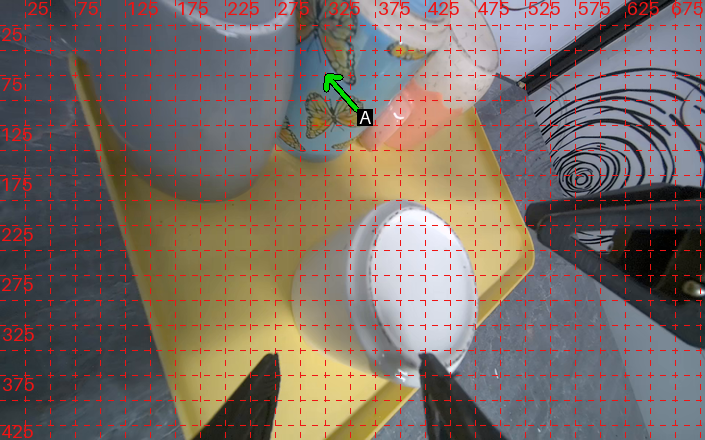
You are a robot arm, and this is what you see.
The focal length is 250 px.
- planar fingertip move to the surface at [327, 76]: left 9mm; up 95mm
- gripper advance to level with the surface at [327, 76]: 81mm
